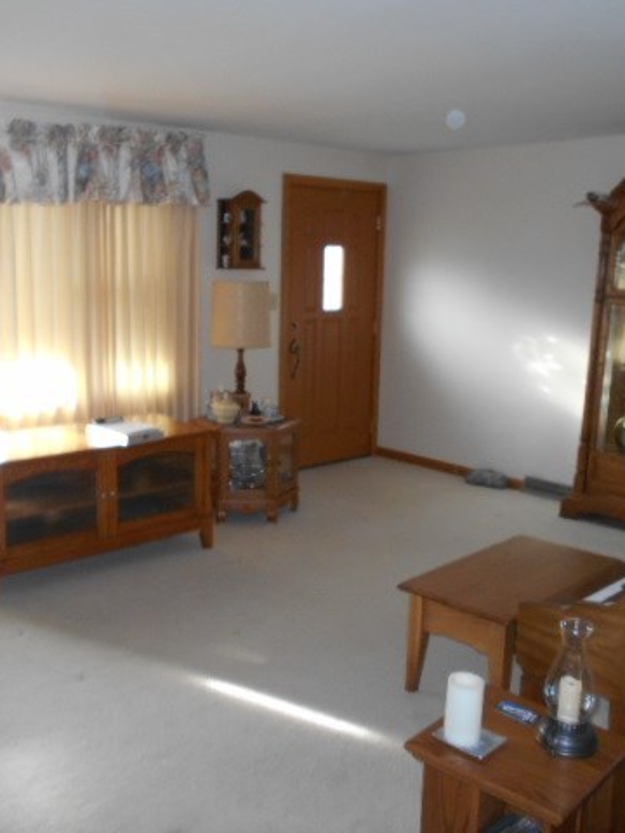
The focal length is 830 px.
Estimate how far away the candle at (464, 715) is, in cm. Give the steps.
Endpoints: (467, 671), (461, 750)
Actual size ≈ 16.9 cm
Size in pixels = √((467 − 461)² + (750 − 671)²) = 79 px
Depth = focal length × actual size ÷ size in pixels = 830 × 16.9 ÷ 79 = 177.6 cm
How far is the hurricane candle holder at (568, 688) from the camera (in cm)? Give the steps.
Endpoints: (566, 617), (569, 758)
Actual size ≈ 29.8 cm
Size in pixels = √((569 − 566)² + (758 − 617)²) = 141 px
Depth = focal length × actual size ÷ size in pixels = 830 × 29.8 ÷ 141 = 175.4 cm
